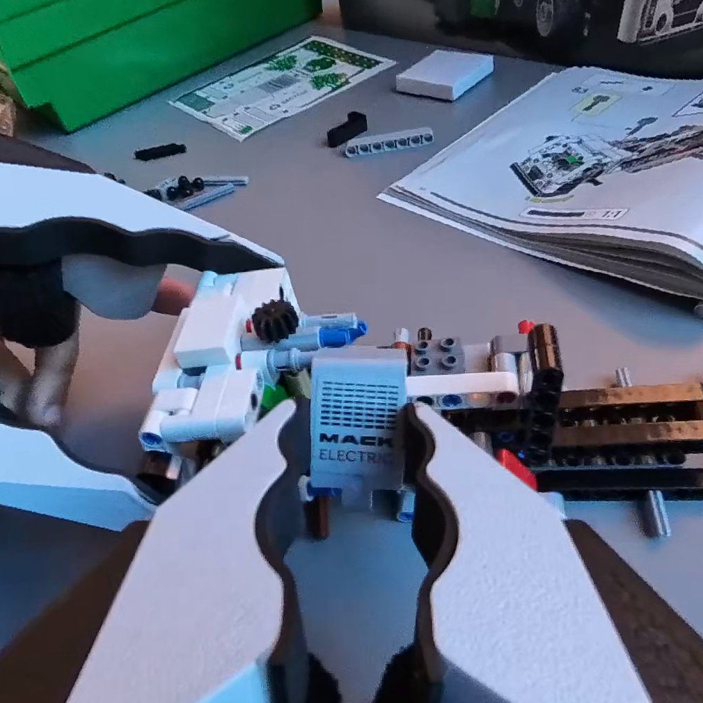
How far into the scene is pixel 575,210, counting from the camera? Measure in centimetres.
~28.5 cm.
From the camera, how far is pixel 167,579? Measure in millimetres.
~78 mm.
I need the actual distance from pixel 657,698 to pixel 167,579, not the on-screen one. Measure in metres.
~0.067 m.
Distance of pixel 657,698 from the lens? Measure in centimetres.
~5.8 cm.
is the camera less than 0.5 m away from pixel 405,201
Yes.
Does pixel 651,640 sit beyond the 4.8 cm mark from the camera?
Yes.
